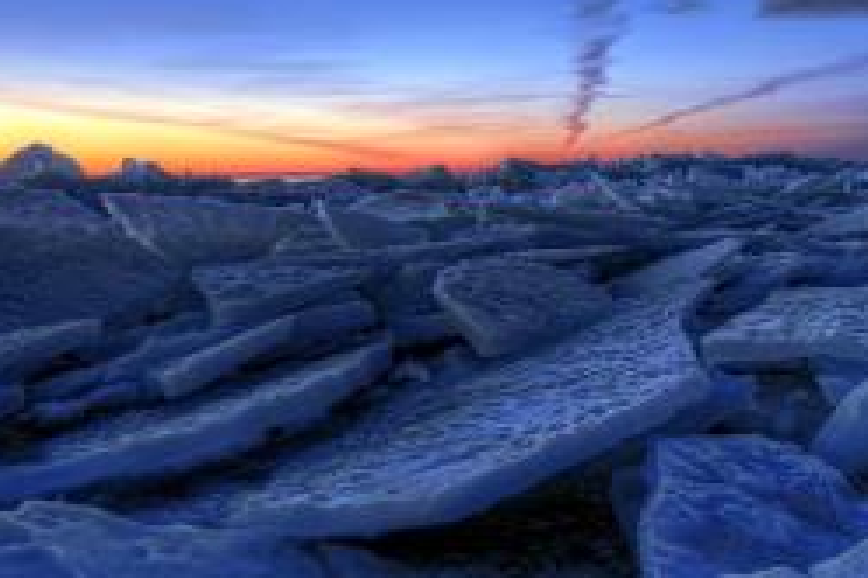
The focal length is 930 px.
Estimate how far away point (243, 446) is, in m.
2.497
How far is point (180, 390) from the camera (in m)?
2.740
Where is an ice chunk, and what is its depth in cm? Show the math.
Pixel: (477, 432)
Edge pixels: (183, 516), (694, 355)
Span in pixels = sqrt((694 - 183)**2 + (516 - 355)**2) = 536 px
Actual span ~ 130.0 cm
Depth = focal length * actual span / span in pixels = 930 * 130.0 / 536 = 225.6 cm
